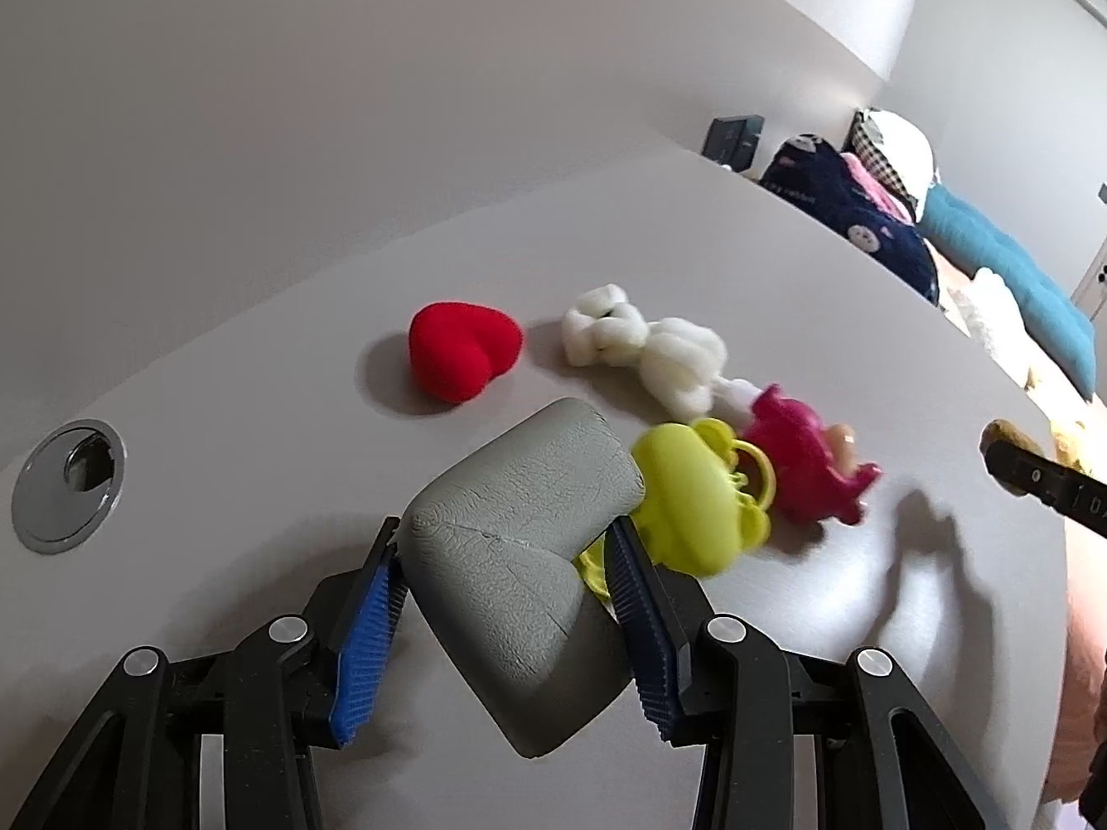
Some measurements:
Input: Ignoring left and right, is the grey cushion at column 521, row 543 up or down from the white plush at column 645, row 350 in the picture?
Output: down
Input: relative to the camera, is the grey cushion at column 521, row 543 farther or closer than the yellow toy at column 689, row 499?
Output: closer
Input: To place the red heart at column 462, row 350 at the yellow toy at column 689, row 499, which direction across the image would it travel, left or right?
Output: right
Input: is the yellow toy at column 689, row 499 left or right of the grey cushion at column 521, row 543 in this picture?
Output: right
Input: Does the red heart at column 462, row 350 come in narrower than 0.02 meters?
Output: no
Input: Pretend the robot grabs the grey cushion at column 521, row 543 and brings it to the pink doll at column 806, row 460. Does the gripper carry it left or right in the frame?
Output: right
